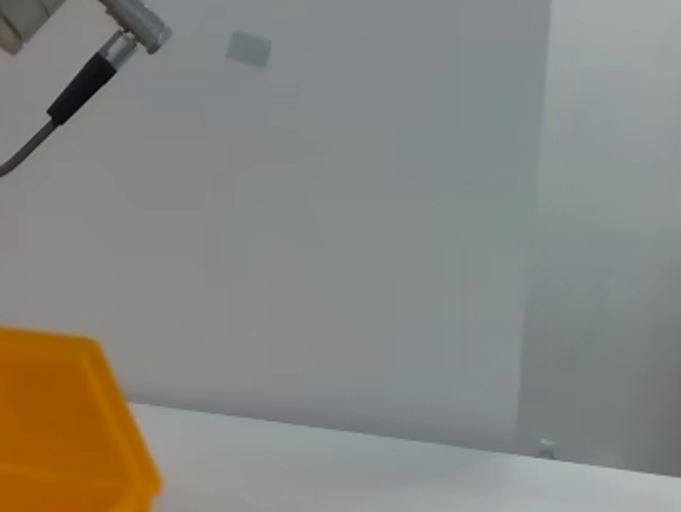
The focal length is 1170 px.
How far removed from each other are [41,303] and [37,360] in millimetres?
375

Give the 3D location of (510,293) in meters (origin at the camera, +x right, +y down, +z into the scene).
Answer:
(0.117, 0.026, 0.818)

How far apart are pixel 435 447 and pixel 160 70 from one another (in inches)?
13.00

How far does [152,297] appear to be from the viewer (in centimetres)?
85.9

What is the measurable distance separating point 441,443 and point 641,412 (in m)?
1.963

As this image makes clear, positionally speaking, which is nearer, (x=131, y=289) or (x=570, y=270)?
(x=131, y=289)

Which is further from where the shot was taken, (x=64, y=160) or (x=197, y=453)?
(x=64, y=160)

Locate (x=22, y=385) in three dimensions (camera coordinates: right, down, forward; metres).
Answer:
(-0.141, 0.058, 0.514)

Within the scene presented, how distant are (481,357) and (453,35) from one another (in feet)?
0.731

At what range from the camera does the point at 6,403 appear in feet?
1.696

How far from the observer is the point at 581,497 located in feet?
2.387

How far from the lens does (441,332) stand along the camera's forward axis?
32.58 inches

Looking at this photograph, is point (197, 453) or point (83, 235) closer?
point (197, 453)

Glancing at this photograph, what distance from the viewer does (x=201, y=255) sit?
85.0cm

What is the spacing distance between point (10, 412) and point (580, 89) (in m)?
2.228

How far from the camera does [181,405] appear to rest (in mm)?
862

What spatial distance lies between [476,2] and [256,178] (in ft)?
0.637

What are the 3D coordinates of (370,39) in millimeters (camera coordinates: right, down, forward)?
(21, -151, 813)

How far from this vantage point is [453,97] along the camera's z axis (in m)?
0.808

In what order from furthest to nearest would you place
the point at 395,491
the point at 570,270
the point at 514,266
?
the point at 570,270 > the point at 514,266 > the point at 395,491

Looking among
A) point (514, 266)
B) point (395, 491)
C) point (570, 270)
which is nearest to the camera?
point (395, 491)

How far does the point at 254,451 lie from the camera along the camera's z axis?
767mm

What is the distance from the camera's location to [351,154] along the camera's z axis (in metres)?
0.824
